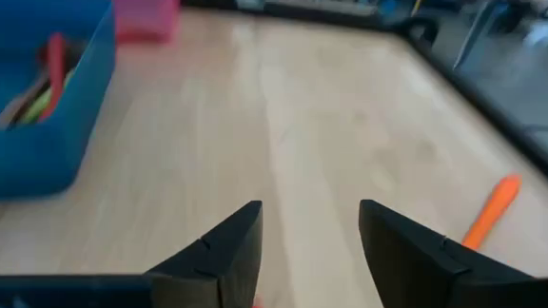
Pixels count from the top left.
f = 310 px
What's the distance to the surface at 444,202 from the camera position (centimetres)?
28.0 centimetres.
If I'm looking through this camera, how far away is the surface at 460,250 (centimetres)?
6.7 centimetres.
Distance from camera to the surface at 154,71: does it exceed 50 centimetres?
No.
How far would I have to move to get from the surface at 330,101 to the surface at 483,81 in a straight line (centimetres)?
320.0 centimetres.
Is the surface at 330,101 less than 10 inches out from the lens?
No.
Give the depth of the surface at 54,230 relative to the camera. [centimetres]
19.9 centimetres.
